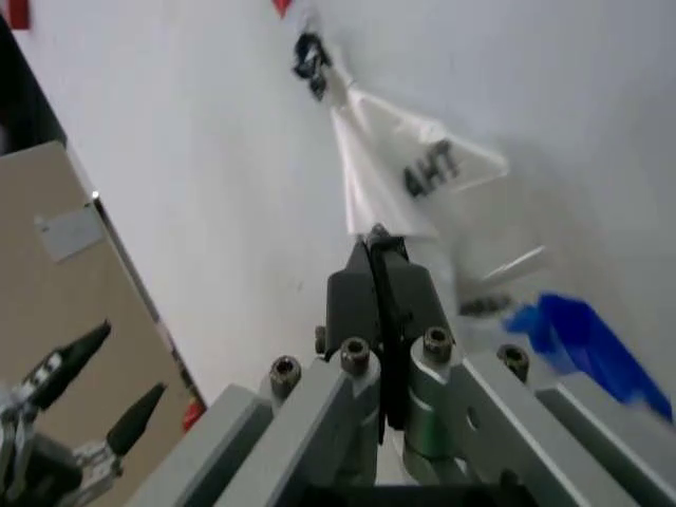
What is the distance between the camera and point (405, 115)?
Its depth is about 38.1 centimetres.
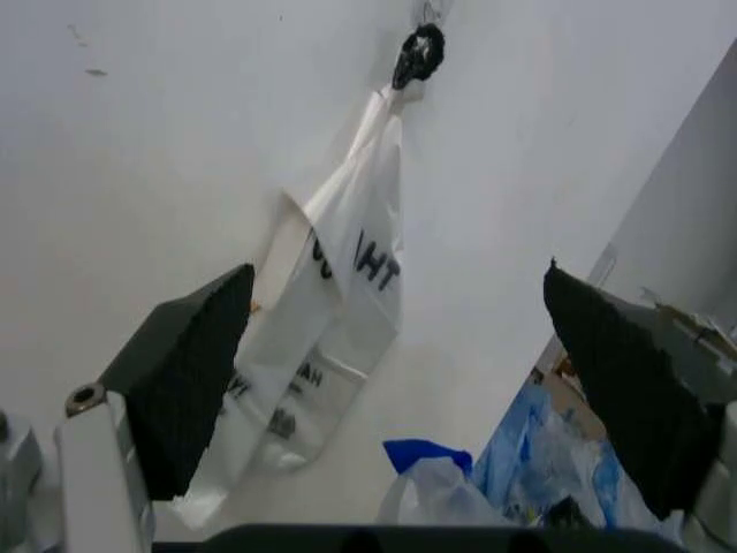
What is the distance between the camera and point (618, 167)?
Its depth is about 61.1 centimetres.
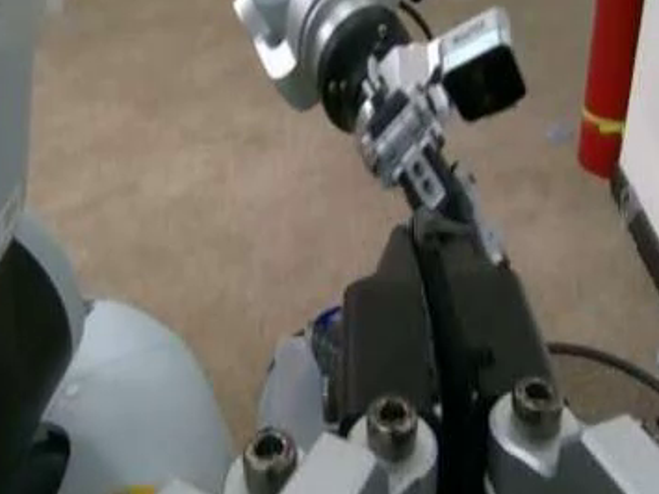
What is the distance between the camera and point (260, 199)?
Its depth is about 125.8 centimetres.
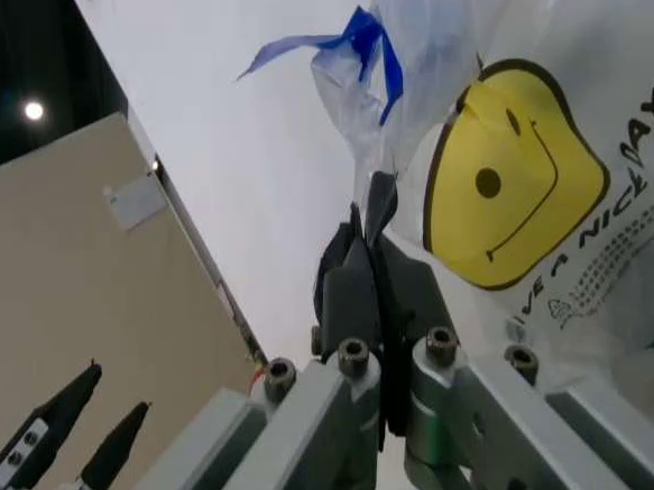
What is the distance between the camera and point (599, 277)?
Its depth is about 31.2 centimetres.
